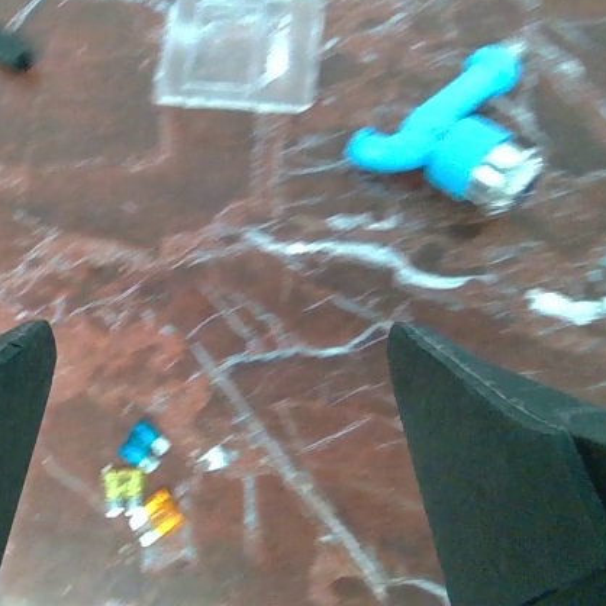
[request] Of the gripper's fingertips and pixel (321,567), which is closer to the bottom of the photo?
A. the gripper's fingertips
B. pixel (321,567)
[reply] B
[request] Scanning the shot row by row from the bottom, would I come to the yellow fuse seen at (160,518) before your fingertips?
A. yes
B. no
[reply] A
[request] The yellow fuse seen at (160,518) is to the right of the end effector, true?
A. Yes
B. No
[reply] B
